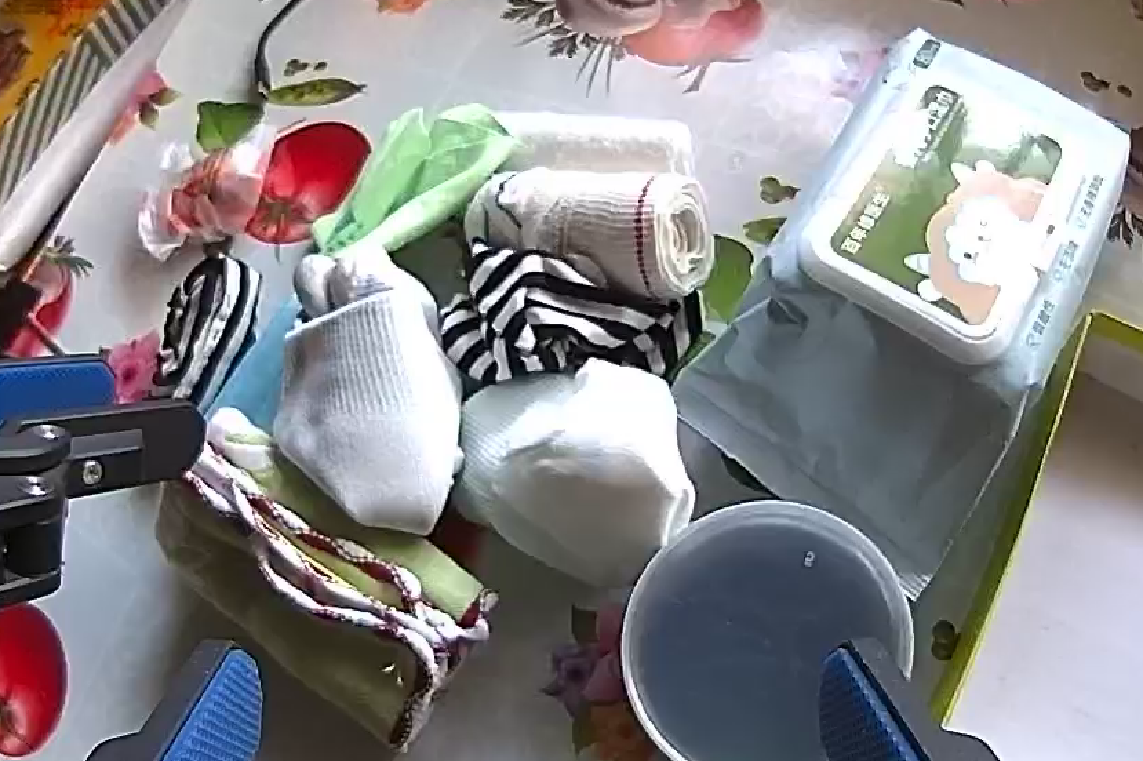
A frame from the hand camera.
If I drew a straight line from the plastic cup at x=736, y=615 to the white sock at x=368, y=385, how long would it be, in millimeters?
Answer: about 120 mm
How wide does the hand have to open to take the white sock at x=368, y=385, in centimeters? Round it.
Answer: about 6 cm
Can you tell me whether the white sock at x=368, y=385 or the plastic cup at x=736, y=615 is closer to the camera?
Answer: the plastic cup
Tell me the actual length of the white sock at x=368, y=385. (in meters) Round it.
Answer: about 0.08 m
